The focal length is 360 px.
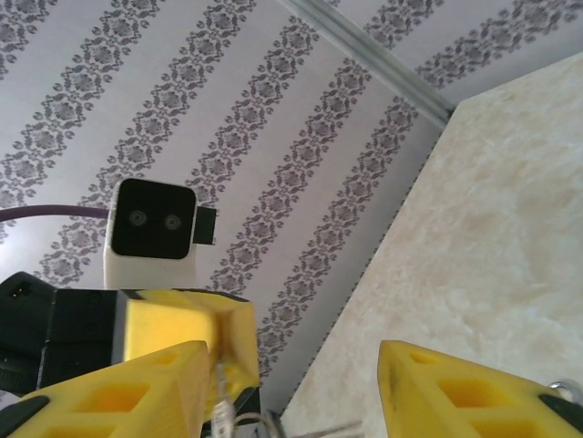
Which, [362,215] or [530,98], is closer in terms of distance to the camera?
[530,98]

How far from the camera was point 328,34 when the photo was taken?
72.0 centimetres

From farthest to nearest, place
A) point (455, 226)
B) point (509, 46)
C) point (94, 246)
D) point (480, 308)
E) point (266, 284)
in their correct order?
point (266, 284)
point (94, 246)
point (509, 46)
point (455, 226)
point (480, 308)

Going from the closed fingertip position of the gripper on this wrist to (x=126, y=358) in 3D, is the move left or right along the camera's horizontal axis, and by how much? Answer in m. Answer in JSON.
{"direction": "left", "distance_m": 0.057}

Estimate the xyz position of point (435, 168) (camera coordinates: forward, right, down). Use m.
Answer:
(0.658, 0.266, -0.100)

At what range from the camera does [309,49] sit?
28.30 inches

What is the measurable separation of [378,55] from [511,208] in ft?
1.47

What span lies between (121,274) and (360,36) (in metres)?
0.70

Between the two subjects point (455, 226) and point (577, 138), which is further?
point (455, 226)

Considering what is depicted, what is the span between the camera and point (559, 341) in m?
0.31

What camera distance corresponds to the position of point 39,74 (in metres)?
0.61

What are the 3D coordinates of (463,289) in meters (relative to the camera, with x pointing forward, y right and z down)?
(0.439, 0.211, 0.082)

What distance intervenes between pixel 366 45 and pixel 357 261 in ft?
1.46

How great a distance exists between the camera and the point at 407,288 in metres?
0.54

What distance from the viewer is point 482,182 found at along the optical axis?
0.52 metres

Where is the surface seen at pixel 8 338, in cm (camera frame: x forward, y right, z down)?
(20.3, -16.2, 6.6)

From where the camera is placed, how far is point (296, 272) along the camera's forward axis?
2.404 ft

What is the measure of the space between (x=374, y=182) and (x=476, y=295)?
0.39m

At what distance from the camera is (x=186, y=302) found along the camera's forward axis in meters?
0.14

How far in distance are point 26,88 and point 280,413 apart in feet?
2.51

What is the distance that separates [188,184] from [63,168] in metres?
0.21

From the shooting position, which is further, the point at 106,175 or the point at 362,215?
the point at 362,215

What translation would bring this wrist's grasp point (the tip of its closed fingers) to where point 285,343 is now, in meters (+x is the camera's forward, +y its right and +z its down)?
(0.638, -0.013, 0.211)

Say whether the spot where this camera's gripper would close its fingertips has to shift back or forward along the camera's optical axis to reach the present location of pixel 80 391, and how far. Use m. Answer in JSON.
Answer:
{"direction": "back", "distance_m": 0.028}

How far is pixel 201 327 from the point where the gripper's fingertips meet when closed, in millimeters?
37

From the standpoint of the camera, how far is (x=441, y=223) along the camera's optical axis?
553 mm

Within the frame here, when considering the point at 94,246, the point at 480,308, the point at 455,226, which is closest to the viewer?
the point at 480,308
